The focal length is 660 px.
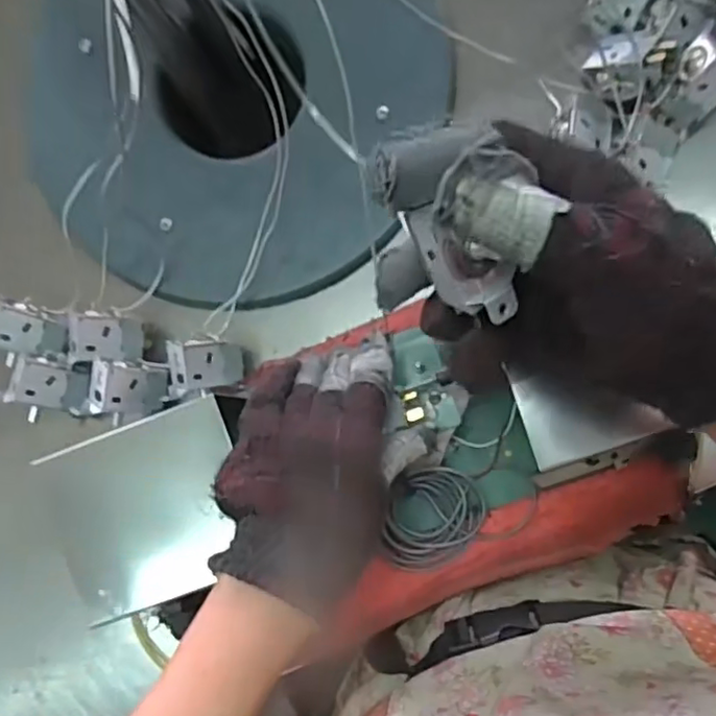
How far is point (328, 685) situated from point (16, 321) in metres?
0.34

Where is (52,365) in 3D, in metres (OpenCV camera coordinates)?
(-0.211, 0.010, 0.485)

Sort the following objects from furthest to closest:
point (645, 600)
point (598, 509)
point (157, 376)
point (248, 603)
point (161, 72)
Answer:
point (161, 72), point (157, 376), point (598, 509), point (645, 600), point (248, 603)

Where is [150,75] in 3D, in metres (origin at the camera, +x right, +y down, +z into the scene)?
(-0.144, -0.194, 0.523)

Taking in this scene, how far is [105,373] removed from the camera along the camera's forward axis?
0.47m

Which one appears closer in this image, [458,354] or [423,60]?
[458,354]

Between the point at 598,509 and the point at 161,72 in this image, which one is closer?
the point at 598,509

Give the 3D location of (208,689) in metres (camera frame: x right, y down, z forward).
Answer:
(-0.075, 0.167, 0.315)

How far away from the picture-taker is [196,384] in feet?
1.51

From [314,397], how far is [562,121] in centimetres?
24.7

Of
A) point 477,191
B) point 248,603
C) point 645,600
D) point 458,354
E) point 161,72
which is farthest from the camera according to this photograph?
point 161,72

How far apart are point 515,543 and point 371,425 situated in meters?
0.16

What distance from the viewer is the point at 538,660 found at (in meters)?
0.29

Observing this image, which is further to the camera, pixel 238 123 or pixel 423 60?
pixel 238 123

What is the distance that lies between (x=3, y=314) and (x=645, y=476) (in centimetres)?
45.5

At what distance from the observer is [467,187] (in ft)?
0.78

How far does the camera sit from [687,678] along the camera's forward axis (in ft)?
0.81

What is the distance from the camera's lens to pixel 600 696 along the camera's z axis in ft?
0.82

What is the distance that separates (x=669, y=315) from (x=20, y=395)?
0.42 meters

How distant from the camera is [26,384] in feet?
1.56

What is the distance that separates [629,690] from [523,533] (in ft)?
0.64

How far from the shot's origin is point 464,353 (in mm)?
289

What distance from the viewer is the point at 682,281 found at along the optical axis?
22.9cm
